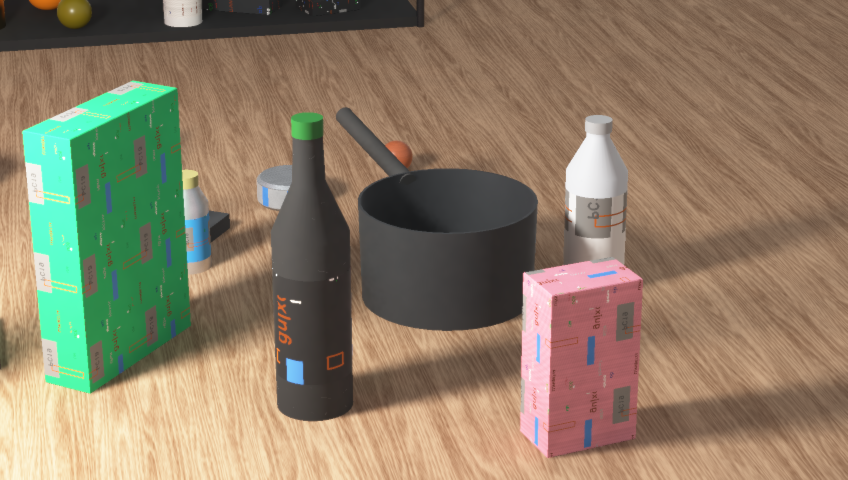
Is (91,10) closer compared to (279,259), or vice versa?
(279,259)

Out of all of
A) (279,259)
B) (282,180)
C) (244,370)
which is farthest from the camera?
(282,180)

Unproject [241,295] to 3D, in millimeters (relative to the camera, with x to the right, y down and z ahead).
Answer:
(-207, 63, 2065)

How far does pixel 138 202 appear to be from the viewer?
1858 mm

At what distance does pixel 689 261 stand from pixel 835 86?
0.74 metres

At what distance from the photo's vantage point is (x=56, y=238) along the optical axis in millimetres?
1789

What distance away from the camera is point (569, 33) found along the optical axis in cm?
304.4

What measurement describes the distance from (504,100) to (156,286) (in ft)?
3.05

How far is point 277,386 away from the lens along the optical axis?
1.80 meters

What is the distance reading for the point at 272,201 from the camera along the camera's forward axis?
2.30 meters

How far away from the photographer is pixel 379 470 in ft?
5.57

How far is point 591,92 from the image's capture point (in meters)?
2.75

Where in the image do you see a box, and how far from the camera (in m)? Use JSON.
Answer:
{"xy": [580, 355], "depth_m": 1.690}

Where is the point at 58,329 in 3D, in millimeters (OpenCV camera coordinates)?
(-367, 90, 1830)

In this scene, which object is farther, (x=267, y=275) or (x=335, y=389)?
(x=267, y=275)

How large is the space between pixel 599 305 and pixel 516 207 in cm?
42.1

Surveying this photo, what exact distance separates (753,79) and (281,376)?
126.8 centimetres

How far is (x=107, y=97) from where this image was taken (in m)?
1.86
